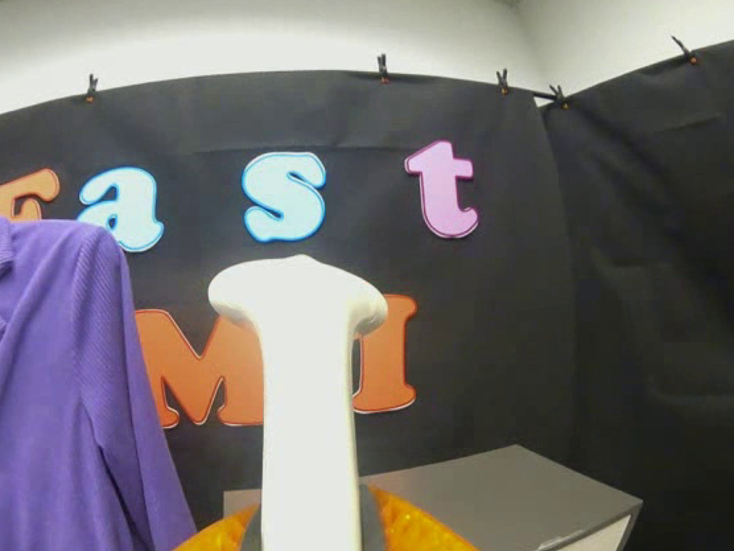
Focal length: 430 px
Input: I'd like to know the distance between the cream garment steamer at (305,456) and the purple jacket at (28,428). Report lengths in millimeters.
Output: 286 millimeters
Input: What's the distance between the spot at (436,218) and the spot at (49,284) in millimeters?
Output: 907 millimeters
Input: Camera distance of the cream garment steamer at (305,456) in millimeters?
Output: 112 millimeters
